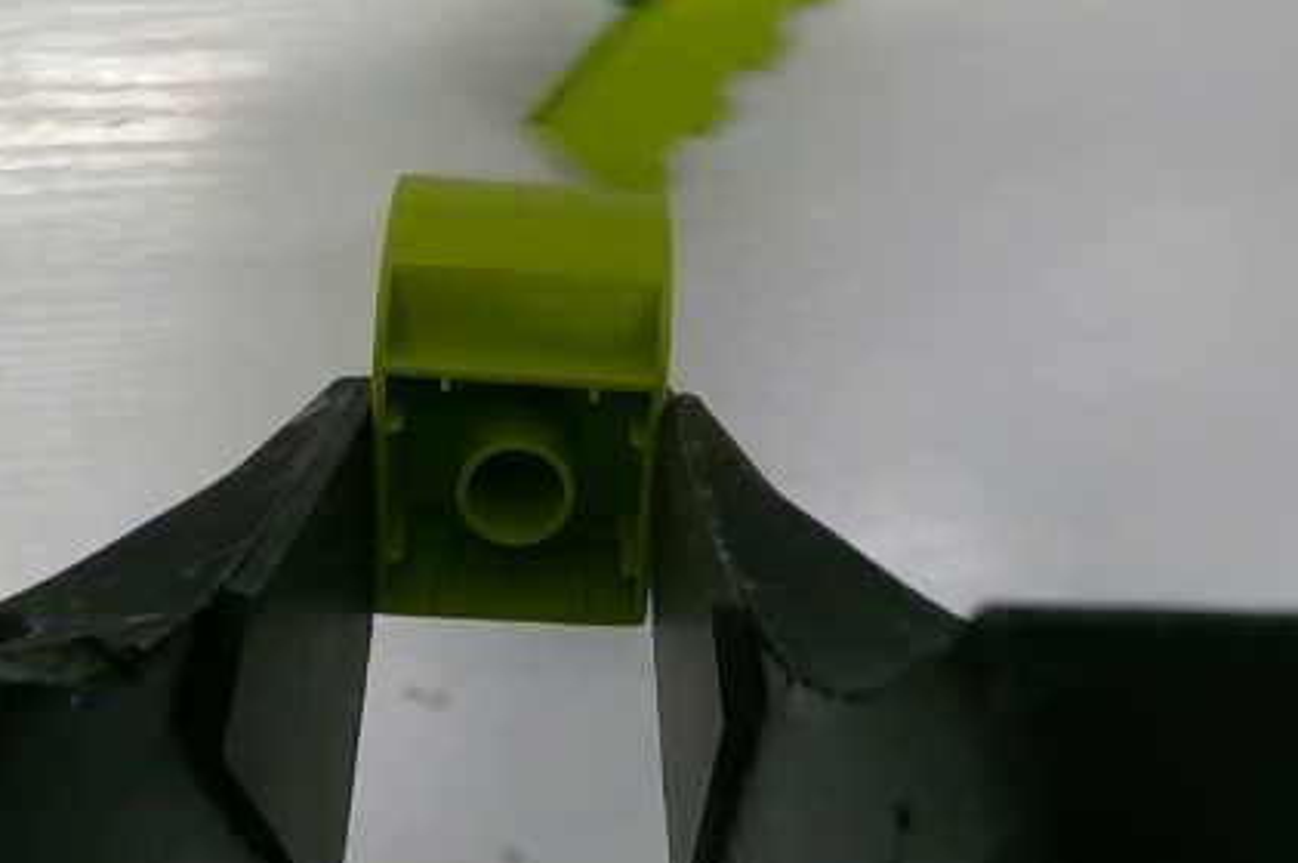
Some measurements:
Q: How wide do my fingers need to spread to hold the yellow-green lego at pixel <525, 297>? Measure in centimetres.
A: 3.1cm
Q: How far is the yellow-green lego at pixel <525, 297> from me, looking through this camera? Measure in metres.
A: 0.132m
